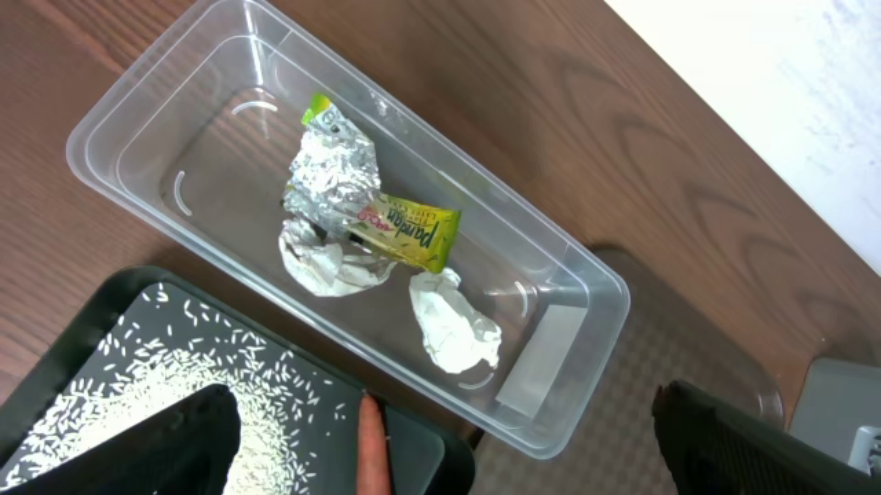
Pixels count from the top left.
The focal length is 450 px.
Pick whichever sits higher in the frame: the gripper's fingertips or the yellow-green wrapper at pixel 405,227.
the yellow-green wrapper at pixel 405,227
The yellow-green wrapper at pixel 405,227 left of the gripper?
yes
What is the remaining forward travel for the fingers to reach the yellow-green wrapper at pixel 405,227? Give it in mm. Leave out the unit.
225
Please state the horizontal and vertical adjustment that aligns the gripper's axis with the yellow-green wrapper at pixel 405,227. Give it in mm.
left by 27, then down by 56
